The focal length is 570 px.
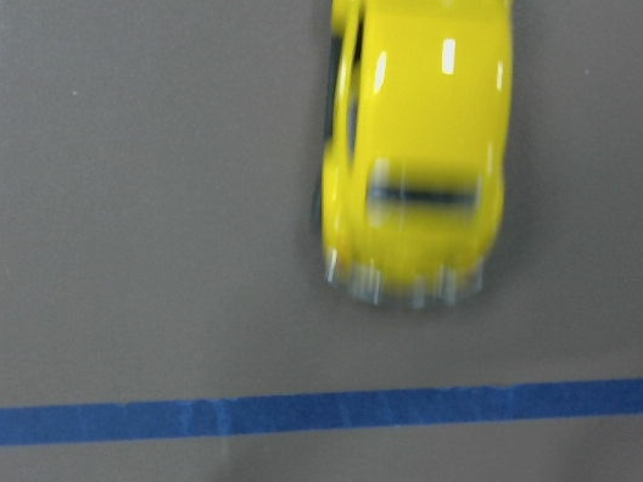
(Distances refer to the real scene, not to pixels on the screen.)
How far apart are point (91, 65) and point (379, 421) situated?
0.131 metres

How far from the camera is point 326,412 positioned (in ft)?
0.523

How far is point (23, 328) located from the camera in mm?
156

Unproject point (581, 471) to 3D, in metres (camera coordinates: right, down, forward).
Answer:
(0.076, 0.067, 0.163)

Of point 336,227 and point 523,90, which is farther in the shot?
point 523,90

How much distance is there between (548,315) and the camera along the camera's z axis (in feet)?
0.544

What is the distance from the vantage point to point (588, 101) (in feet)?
0.565

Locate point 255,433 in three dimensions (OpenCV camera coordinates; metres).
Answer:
(-0.019, 0.054, 0.157)

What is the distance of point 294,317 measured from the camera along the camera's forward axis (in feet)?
0.530

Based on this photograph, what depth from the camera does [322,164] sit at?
0.543 ft

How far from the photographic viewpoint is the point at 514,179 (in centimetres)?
16.9

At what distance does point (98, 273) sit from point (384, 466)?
98 millimetres

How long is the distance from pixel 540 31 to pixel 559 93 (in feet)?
0.066

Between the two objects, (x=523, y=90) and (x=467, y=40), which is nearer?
(x=467, y=40)

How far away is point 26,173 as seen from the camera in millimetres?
160

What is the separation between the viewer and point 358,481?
0.519 ft

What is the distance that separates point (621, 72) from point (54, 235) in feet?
0.573

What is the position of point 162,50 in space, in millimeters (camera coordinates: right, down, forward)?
(-46, -55, 165)

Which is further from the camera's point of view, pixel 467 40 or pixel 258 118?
pixel 258 118

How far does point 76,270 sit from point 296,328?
0.064 m

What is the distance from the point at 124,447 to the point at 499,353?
0.109 metres
